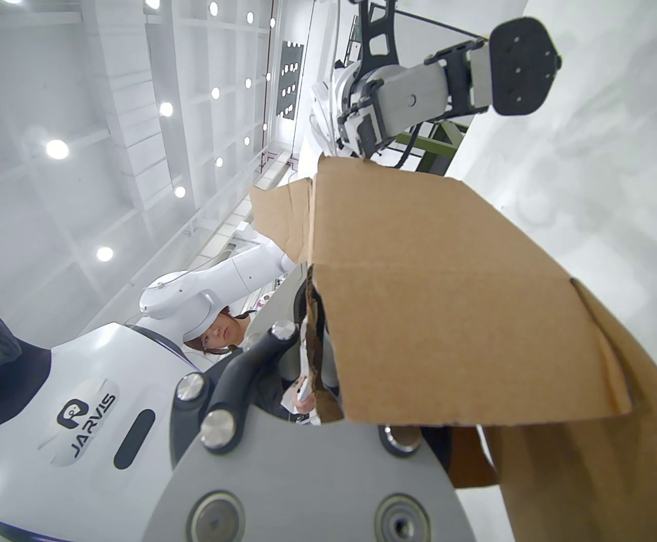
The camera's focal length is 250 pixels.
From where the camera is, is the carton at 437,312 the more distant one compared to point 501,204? no
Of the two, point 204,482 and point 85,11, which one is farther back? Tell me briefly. My answer is point 85,11.
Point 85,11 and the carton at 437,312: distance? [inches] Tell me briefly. It comes to 200.0 inches.
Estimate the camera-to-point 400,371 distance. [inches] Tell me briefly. It's 2.1 inches away.
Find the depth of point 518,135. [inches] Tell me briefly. Its depth is about 11.5 inches.
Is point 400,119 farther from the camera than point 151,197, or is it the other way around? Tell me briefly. Point 151,197 is further away.
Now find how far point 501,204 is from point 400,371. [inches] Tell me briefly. About 13.6 inches apart.
